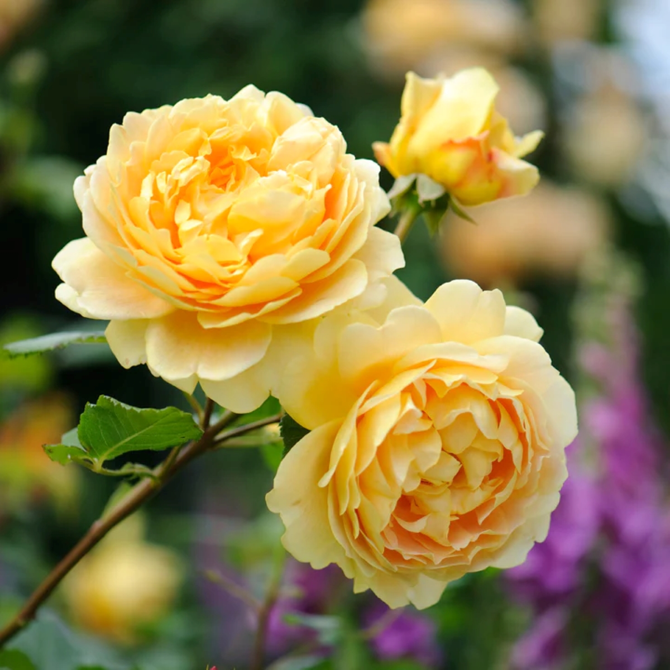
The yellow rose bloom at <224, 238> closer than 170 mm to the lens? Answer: No
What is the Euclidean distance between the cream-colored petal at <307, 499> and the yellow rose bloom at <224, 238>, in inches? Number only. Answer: 2.9
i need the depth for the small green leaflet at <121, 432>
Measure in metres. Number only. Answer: 0.368
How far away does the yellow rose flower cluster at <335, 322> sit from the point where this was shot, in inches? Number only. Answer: 14.0
